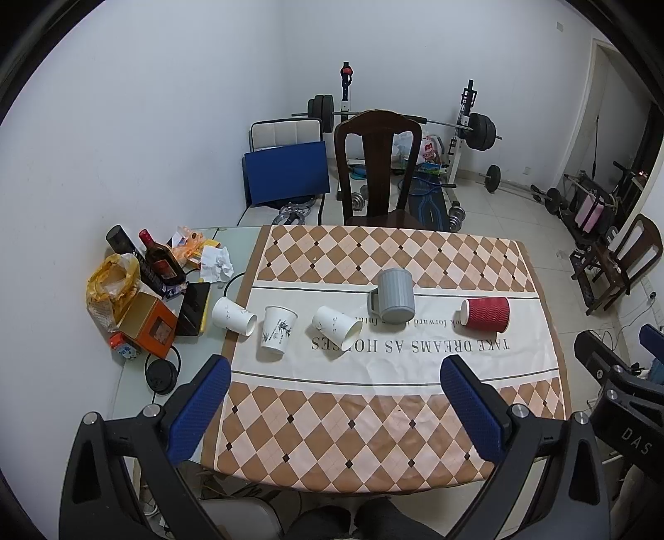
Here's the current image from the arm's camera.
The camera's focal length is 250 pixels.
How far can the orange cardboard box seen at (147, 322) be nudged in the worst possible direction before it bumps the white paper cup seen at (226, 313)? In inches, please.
About 4.5 inches
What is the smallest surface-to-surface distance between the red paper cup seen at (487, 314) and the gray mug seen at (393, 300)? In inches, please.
About 5.0 inches
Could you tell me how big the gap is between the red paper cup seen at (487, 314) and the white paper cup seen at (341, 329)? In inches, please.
About 9.3 inches
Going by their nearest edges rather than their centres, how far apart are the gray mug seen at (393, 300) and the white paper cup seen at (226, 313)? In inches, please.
About 10.4 inches
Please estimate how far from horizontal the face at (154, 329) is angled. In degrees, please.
About 89 degrees
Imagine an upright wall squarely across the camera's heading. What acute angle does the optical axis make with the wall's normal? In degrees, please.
About 51 degrees
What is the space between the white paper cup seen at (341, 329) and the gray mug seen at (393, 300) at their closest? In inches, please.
About 1.5 inches
